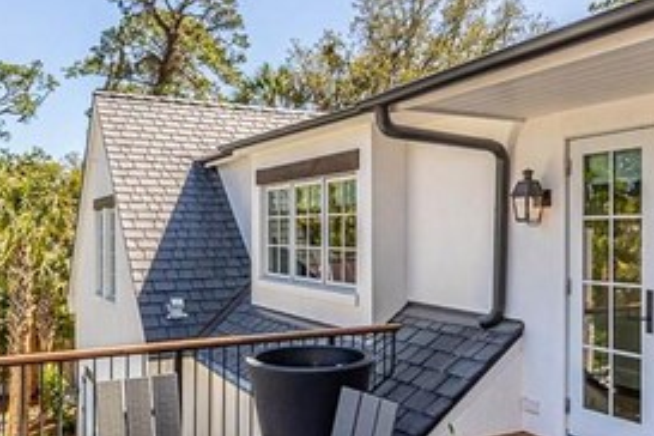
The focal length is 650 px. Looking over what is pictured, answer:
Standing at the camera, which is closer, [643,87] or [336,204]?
[643,87]

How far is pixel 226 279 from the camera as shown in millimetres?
9295

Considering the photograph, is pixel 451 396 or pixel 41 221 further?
pixel 41 221

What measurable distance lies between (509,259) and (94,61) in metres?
20.2

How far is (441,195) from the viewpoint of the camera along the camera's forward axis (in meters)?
6.13

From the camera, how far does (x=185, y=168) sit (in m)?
10.2

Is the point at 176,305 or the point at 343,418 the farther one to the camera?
the point at 176,305

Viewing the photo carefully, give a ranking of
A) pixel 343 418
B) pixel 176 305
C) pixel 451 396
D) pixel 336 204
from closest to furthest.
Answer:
pixel 343 418 → pixel 451 396 → pixel 336 204 → pixel 176 305

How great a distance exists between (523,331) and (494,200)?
1.10m

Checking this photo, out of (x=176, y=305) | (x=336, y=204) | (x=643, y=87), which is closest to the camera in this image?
(x=643, y=87)

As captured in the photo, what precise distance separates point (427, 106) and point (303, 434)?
7.98 ft

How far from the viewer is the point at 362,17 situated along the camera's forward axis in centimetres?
2074

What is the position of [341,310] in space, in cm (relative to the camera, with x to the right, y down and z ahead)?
(16, 100, 689)

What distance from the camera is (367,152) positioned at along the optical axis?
6.45 meters

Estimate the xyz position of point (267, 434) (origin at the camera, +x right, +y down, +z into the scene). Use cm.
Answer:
(-37, 135, 395)

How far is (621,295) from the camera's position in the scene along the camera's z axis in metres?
4.44

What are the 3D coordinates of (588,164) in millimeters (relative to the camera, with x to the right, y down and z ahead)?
(1892, -375, 4752)

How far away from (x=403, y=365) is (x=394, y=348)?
208 millimetres

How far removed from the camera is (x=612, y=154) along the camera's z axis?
4571 mm

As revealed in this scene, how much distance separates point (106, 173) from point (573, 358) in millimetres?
7748

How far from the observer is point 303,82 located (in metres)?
21.7

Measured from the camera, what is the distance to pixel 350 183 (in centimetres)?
684

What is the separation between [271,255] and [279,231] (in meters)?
0.40
